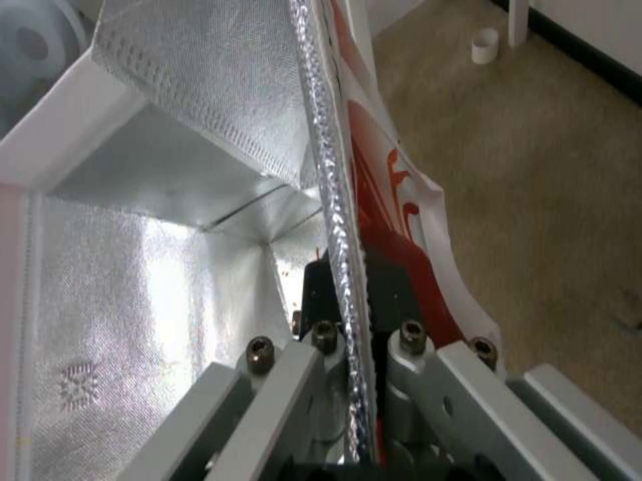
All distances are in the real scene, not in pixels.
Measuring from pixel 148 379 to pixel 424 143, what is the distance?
995 millimetres

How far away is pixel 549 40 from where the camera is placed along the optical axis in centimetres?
103.3

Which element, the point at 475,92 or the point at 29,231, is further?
the point at 475,92

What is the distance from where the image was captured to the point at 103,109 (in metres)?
0.168

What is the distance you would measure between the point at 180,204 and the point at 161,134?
62 mm

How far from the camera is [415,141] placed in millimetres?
1070

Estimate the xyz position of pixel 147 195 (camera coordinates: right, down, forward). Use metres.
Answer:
(-0.120, -0.024, 0.225)

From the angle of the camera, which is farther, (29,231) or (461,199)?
(461,199)

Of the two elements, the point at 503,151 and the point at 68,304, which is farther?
the point at 503,151

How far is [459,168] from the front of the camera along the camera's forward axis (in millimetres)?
961

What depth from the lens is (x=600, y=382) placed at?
0.627 metres

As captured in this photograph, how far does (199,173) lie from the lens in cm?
22.7

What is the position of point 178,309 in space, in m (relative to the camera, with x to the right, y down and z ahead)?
(-0.107, 0.039, 0.246)

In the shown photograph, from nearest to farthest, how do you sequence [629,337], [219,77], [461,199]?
1. [219,77]
2. [629,337]
3. [461,199]

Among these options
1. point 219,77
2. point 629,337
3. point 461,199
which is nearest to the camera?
point 219,77

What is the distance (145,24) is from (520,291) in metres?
0.827

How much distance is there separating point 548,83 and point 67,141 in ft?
3.904

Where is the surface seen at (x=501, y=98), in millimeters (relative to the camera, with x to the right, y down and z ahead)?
(568, -336, 1013)

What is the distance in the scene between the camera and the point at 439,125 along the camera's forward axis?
1.061m

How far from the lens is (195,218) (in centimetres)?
26.1

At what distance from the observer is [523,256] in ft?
2.566

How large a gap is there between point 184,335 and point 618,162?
3.370 ft

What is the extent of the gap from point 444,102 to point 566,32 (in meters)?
0.368
